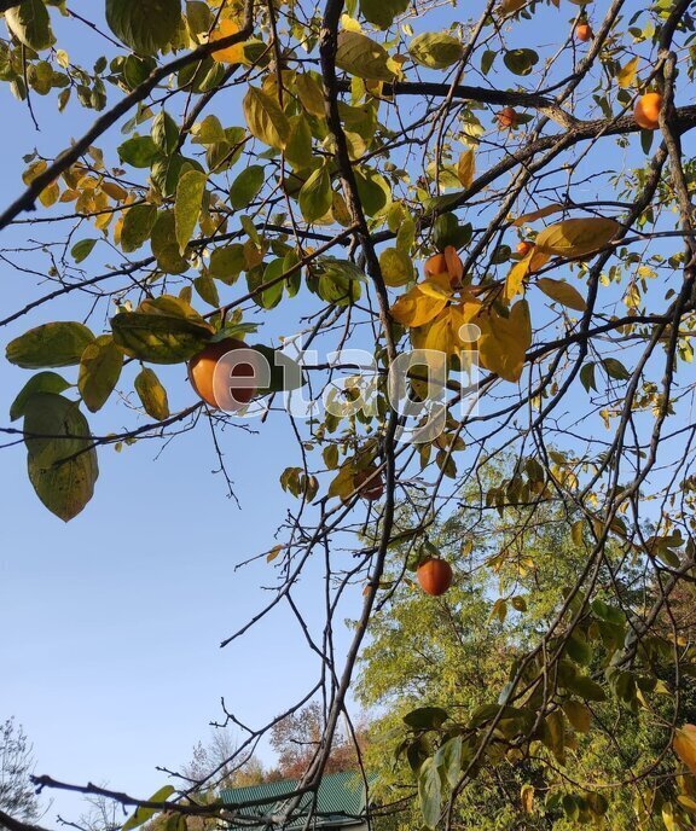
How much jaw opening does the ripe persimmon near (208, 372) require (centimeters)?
around 7.2 cm
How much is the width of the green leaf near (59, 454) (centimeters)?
around 6.0 cm
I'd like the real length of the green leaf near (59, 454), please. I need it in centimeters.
around 11.9 cm
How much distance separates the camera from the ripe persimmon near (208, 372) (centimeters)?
around 98.9 cm
